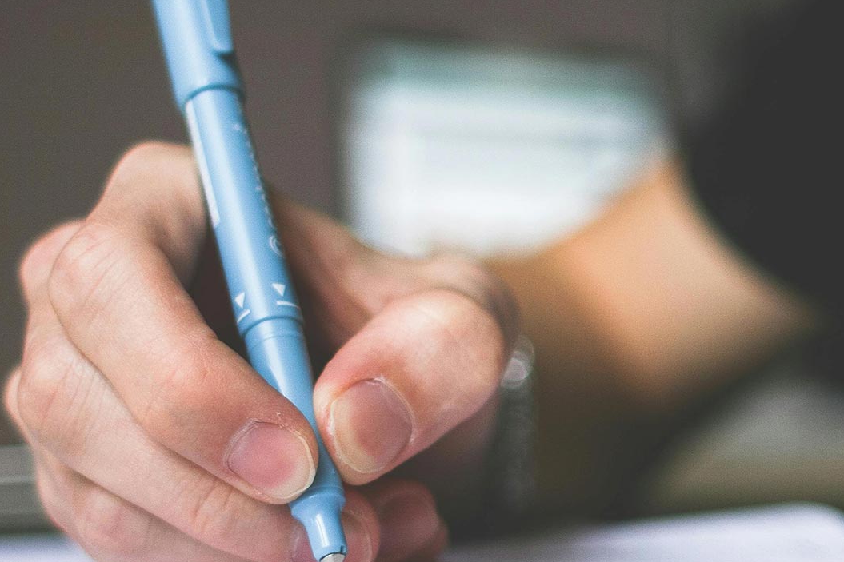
Measured across, the pen barrel at [262, 286] comes to 1.0 cm.
The picture puts the pen barrel at [262, 286] at a depth of 22.8 cm.
